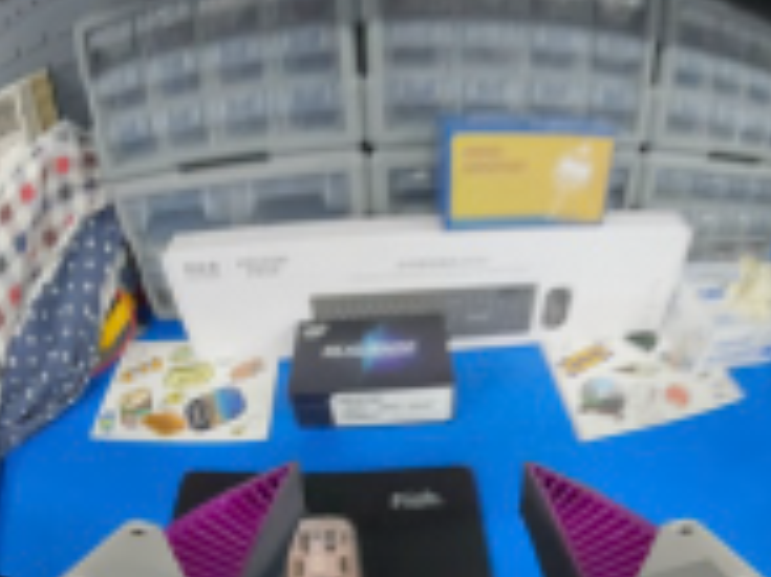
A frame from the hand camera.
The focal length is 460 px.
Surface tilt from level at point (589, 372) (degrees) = 1
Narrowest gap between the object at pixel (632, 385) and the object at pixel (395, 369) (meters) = 0.112
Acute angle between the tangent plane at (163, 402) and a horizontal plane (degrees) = 1
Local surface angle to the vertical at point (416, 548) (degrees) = 90
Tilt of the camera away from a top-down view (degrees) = 54
